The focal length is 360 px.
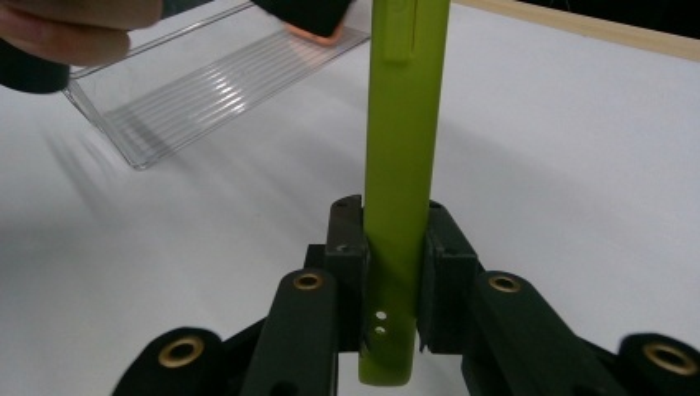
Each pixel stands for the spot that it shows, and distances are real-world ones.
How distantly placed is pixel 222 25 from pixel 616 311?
43.4cm

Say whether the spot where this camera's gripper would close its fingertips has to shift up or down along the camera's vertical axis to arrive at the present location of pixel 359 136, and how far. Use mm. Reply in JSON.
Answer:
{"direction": "up", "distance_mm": 50}

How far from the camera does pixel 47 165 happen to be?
0.263 meters

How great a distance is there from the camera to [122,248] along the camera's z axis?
206 millimetres

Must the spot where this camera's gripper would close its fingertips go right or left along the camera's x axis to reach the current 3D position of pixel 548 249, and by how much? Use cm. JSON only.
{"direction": "right", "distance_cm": 9.3}

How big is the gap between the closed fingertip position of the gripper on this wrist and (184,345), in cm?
6.8

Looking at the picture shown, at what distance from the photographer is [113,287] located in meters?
0.189

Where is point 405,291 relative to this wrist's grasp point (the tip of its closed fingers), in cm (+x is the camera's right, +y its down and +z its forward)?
(0.3, 1.4, -3.3)

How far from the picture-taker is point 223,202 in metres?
0.223

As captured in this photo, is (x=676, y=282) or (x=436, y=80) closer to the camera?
(x=436, y=80)

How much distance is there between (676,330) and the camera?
151 mm

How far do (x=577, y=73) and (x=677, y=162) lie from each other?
10.7 centimetres

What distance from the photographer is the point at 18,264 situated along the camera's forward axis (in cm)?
20.5

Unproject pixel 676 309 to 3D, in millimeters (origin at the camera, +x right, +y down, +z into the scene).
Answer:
(144, 49, 157)

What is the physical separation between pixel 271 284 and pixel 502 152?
6.49 inches

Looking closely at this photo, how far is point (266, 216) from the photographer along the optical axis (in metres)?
0.212

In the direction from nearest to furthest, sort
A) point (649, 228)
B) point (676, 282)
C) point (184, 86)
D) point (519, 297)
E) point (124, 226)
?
point (519, 297) → point (676, 282) → point (649, 228) → point (124, 226) → point (184, 86)

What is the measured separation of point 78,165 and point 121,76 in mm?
129

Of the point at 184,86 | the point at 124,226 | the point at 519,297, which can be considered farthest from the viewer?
the point at 184,86

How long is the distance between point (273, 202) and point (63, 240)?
0.128m

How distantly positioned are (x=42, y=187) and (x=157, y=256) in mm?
123

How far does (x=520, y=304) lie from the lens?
0.061 meters

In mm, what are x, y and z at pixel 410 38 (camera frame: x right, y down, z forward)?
(12, -30, 68)

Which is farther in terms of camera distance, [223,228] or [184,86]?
[184,86]

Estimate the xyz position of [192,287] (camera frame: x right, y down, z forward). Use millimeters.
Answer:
(-81, 47, 185)

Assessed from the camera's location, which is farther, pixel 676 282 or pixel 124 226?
pixel 124 226

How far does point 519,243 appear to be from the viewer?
0.186m
